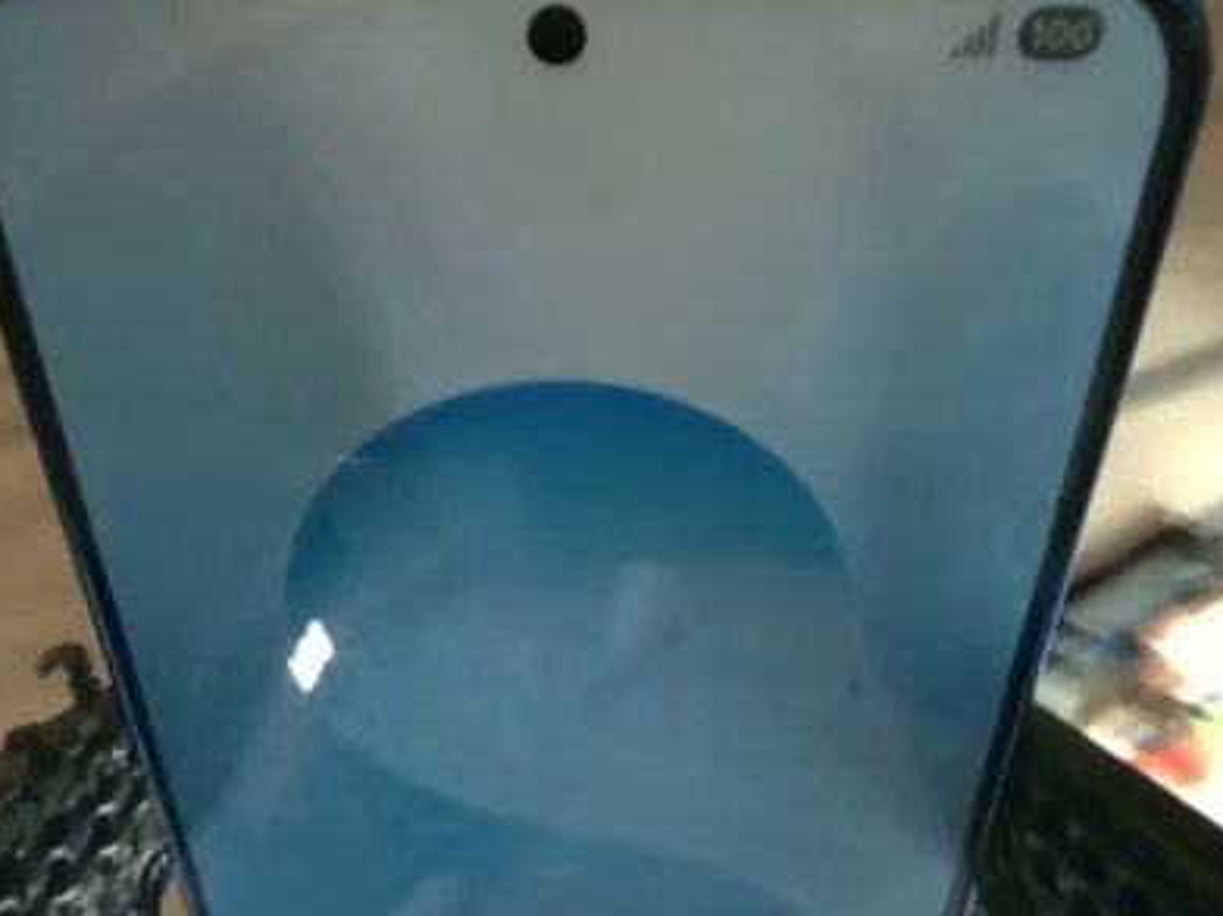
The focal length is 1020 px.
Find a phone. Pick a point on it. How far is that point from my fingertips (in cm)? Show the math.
Where the fingertips would meet: pixel (579, 749), depth ≈ 9.5 cm
Phone: pixel (570, 264), depth ≈ 6.7 cm
Ahead = object depth − fingertip depth = 6.7 − 9.5 = -2.8 cm
Right of the fingertips ≈ 0.0 cm
Down from the fingertips ≈ -4.2 cm
Distance = √(ahead² + right² + down²) = √((-2.8)² + 0.0² + (-4.2)²) = 5.0 cm
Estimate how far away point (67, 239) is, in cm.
6.7
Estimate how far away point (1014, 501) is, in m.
0.075
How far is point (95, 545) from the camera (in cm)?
7.8
